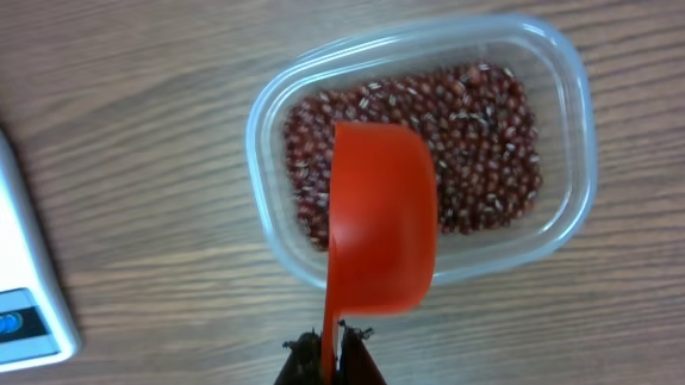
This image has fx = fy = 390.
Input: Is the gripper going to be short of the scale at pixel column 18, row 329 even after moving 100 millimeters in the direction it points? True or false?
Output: true
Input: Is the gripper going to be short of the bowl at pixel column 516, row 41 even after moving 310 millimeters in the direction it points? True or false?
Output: false
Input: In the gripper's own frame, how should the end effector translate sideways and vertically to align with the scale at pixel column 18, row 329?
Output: left: 230 millimeters; down: 118 millimeters
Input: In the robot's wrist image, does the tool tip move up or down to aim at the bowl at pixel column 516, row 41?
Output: up
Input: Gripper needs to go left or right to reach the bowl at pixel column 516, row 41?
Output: right
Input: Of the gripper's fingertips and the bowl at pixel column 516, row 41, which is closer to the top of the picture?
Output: the bowl at pixel column 516, row 41
